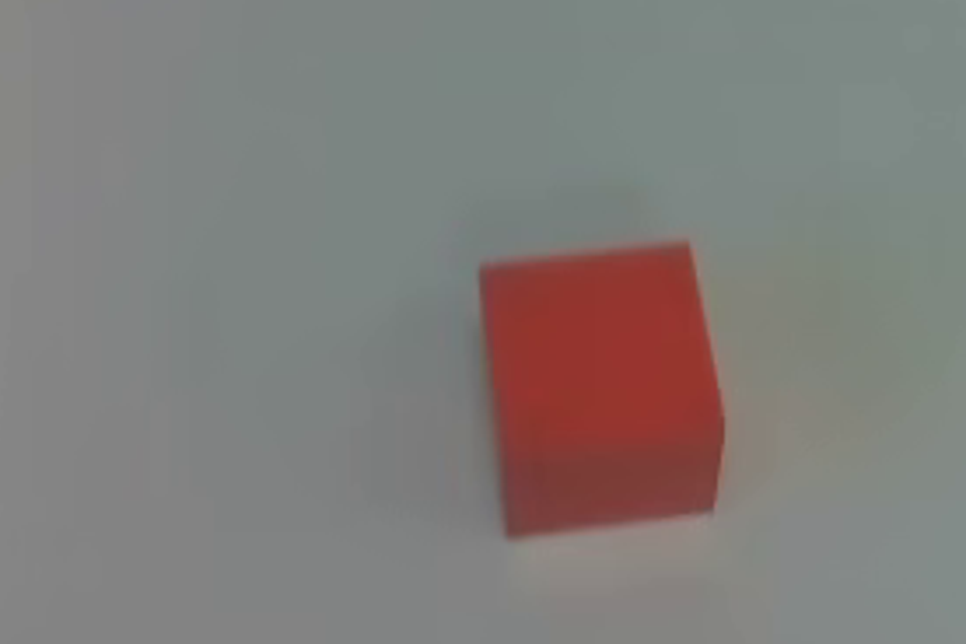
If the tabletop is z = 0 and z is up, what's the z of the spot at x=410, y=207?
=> Its height is 0 millimeters.
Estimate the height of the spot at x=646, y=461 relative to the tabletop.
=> It's 29 millimeters up.
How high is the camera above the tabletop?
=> It's 375 millimeters up.
